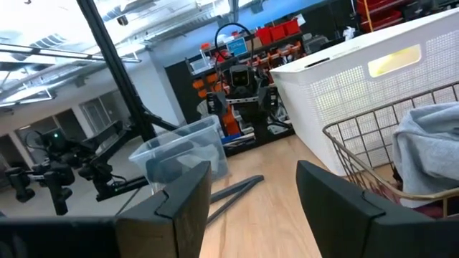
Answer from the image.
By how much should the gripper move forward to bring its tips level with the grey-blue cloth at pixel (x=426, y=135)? Approximately 12.8 centimetres.
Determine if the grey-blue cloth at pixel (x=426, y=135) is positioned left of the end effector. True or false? False.
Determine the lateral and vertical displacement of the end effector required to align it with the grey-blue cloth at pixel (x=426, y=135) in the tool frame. Right by 19.5 centimetres, then down by 3.3 centimetres.
